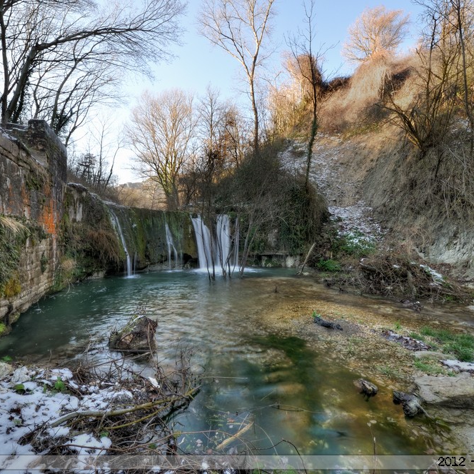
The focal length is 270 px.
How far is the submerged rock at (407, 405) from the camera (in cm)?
258.0
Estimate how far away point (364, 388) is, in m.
2.859
